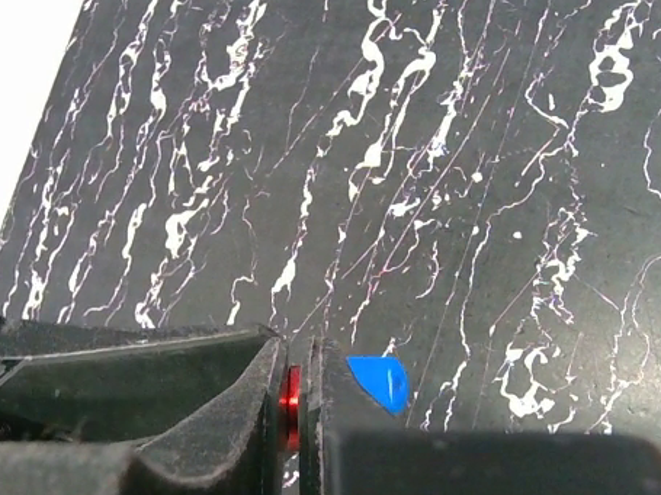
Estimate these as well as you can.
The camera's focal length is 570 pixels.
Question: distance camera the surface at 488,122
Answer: 384 millimeters

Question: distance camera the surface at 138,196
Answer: 529 millimeters

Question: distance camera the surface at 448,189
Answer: 385 millimeters

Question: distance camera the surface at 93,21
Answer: 634 millimeters

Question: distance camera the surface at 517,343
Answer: 337 millimeters

